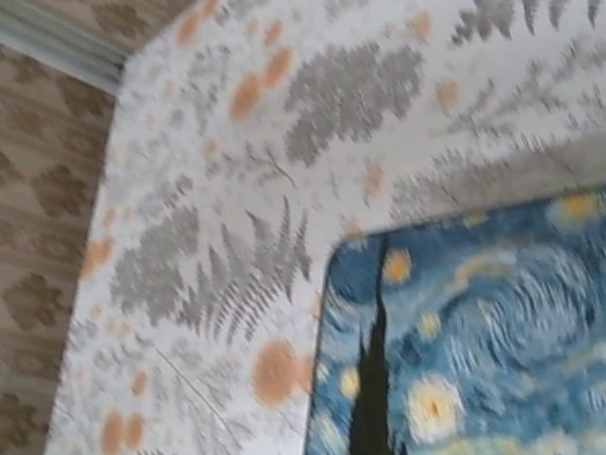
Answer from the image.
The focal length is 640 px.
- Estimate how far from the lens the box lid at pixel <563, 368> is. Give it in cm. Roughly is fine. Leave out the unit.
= 18
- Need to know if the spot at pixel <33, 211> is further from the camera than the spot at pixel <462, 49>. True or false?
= True
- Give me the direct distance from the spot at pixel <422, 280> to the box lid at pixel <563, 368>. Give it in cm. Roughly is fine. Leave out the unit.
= 6
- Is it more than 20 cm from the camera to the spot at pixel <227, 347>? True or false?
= True
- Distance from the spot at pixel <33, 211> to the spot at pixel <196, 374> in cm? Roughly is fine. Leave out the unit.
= 41
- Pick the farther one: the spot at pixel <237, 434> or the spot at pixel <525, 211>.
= spot at pixel <237, 434>
